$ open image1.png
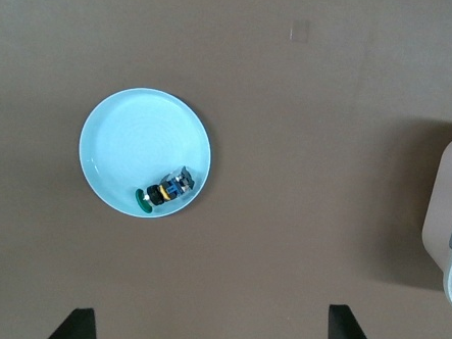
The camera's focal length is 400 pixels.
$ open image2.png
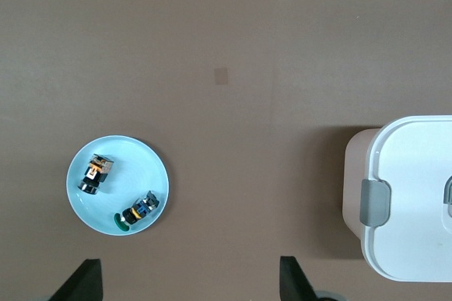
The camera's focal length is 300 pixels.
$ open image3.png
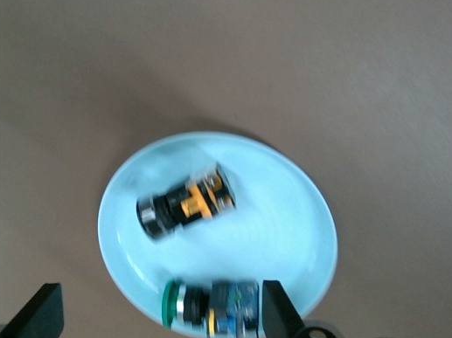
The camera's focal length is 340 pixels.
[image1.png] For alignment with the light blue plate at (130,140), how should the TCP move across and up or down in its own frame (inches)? Roughly 6 inches left and 2 inches up.
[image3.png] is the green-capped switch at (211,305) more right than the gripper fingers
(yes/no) Yes
